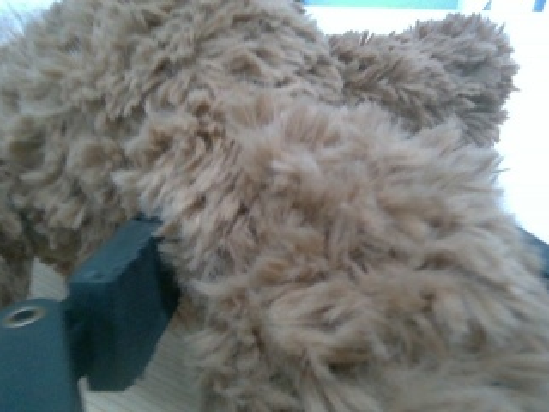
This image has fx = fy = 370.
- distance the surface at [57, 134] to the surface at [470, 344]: 4.1in
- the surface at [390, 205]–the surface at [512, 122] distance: 8.4in
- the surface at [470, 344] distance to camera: 2.4in
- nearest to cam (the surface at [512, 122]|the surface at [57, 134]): the surface at [57, 134]
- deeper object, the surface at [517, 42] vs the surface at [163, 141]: the surface at [517, 42]
